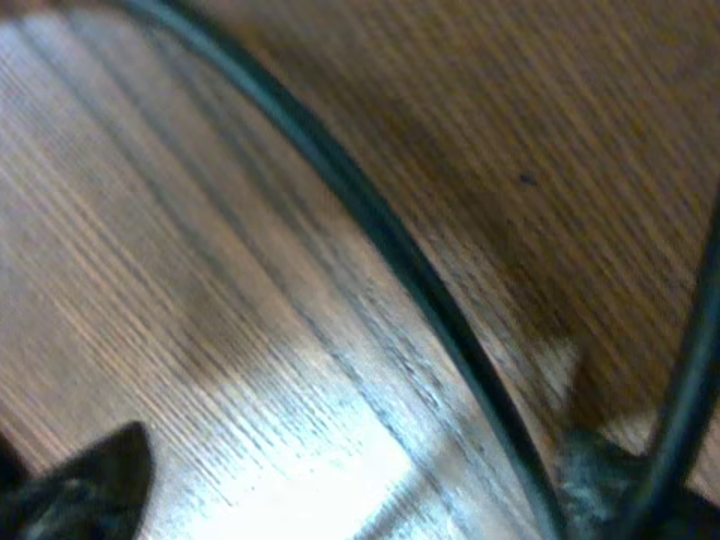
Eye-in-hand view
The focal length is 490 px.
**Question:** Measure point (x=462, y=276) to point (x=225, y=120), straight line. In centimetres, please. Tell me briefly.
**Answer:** They're about 5.7 centimetres apart.

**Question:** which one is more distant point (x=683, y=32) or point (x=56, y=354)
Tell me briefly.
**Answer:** I'd go with point (x=56, y=354).

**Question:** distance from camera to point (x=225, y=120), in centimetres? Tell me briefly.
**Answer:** Looks like 9.6 centimetres.

